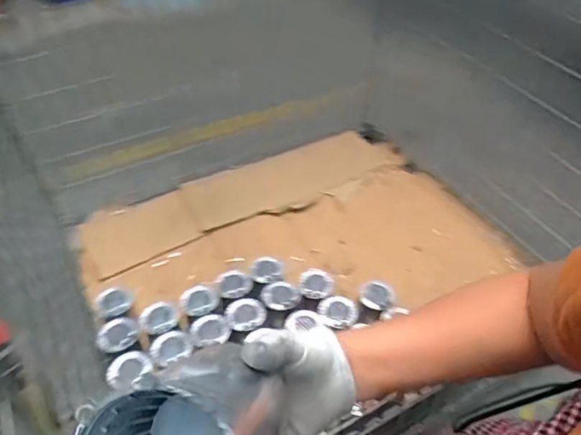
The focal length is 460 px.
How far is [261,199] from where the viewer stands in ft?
5.900

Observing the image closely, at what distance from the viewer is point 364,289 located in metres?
1.148

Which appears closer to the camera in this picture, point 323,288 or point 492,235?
point 323,288

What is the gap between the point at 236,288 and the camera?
1154mm

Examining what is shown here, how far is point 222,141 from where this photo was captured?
5.601 feet

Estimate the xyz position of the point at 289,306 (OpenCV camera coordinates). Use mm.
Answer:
(-3, 217, 1121)

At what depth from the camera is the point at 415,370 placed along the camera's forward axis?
377 millimetres

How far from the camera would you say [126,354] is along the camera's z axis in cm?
103.6

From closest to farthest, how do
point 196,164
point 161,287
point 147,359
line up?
point 147,359, point 161,287, point 196,164

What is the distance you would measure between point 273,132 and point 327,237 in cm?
68.0

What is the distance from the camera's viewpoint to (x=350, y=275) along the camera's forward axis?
1334 millimetres

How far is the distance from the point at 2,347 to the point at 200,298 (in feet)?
2.386

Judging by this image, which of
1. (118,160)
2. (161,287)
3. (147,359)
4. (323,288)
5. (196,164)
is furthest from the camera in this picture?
(196,164)

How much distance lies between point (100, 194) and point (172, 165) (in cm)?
26.9

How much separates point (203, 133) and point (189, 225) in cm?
34.0

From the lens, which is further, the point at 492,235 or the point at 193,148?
the point at 193,148

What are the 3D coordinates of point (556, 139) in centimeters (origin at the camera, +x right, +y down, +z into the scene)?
(69.4, -20.4, 120.4)

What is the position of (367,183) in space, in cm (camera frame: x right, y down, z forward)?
(26.6, -11.9, 160.1)

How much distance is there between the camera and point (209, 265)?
1.344m

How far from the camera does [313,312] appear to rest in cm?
111.1

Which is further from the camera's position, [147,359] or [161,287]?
[161,287]

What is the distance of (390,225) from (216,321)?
24.82 inches

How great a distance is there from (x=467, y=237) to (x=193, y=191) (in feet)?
3.126
